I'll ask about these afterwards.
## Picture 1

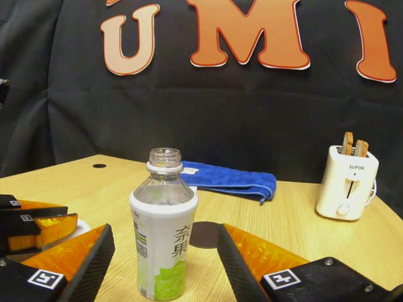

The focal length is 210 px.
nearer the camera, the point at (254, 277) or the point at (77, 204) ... The point at (254, 277)
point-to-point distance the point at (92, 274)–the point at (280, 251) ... 0.108m
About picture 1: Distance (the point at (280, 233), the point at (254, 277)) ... 0.343m
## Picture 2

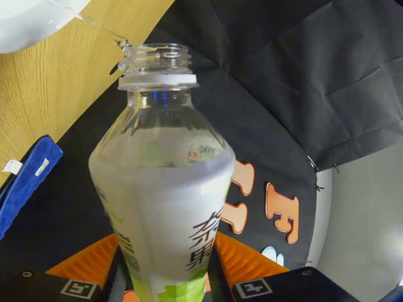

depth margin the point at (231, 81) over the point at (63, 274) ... 0.657m
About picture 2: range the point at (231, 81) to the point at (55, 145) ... 0.625m
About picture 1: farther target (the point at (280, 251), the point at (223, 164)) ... The point at (223, 164)
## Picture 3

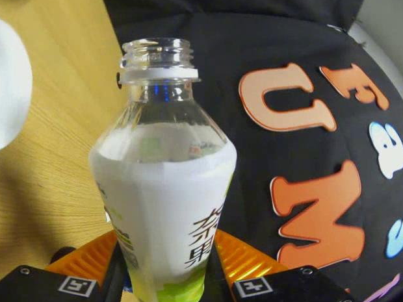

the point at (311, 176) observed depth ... 0.516m
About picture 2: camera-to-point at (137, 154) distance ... 0.068m
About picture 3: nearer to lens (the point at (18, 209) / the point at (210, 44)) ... The point at (18, 209)
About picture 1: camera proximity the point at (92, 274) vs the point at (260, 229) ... The point at (92, 274)
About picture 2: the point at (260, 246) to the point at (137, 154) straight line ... 0.867m
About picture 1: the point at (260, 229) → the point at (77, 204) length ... 0.444m
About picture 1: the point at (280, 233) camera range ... 0.373m
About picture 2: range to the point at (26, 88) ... 0.174m
